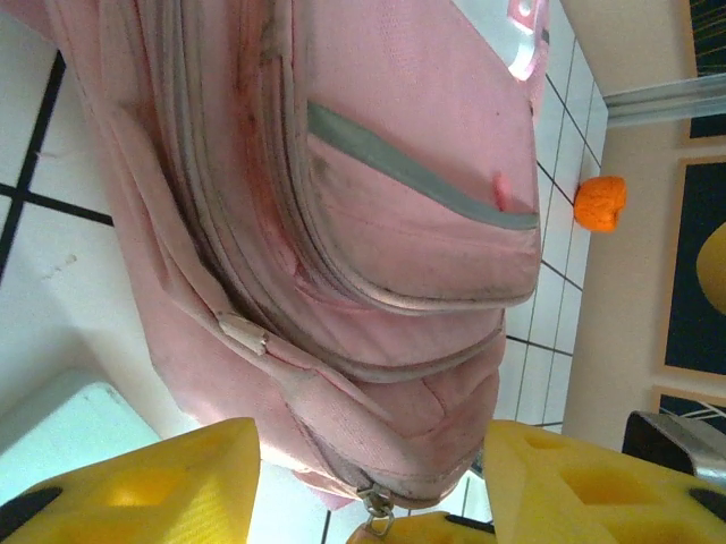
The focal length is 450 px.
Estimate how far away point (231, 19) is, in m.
0.124
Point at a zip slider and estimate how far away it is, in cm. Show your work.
Pixel: (251, 334)
Edges: (218, 315), (265, 344)
Span in pixels = sqrt((265 - 218)^2 + (344 - 315)^2) = 55 px
Physical span ≈ 1.5 cm
Depth = focal length * physical span / span in pixels = 450 * 1.5 / 55 = 12.3 cm
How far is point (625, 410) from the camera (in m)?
0.660
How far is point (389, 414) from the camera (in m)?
0.157
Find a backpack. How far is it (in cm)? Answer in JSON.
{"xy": [319, 161], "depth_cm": 13.5}
